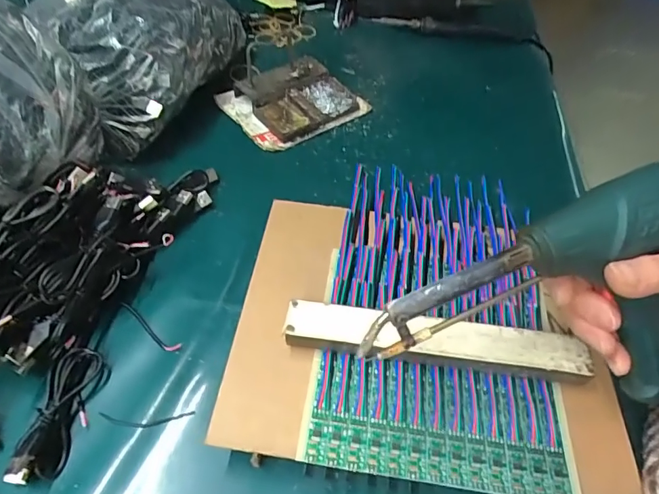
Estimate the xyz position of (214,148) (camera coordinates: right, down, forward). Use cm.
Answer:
(-12.4, -10.6, 49.0)

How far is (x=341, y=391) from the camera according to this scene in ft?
0.974

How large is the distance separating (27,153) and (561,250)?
350 mm

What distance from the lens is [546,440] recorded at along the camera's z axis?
282mm

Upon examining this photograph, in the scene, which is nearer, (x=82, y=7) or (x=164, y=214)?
(x=164, y=214)

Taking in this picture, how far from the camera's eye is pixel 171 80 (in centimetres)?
44.9

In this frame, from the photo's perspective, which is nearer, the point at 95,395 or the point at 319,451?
the point at 319,451

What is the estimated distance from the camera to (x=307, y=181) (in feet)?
1.537

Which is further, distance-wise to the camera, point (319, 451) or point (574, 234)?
point (319, 451)

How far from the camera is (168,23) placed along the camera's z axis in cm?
45.1

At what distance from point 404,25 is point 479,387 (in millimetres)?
537

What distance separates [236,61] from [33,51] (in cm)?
27.4

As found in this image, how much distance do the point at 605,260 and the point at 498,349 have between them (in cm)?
9.1

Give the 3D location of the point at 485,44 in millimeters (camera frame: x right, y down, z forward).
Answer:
(222, -288, 644)

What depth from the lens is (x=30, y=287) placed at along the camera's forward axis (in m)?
0.317

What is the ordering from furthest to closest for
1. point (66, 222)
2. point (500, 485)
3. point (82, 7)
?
point (82, 7), point (66, 222), point (500, 485)

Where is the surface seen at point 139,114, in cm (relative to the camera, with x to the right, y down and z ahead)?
(-18.4, -12.9, 43.9)

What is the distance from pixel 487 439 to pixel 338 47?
1.785ft

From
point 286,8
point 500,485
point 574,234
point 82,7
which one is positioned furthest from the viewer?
point 286,8

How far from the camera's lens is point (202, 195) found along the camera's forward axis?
427mm

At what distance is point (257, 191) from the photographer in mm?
456

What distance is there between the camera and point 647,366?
0.897 feet

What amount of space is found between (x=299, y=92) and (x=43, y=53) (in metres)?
0.270
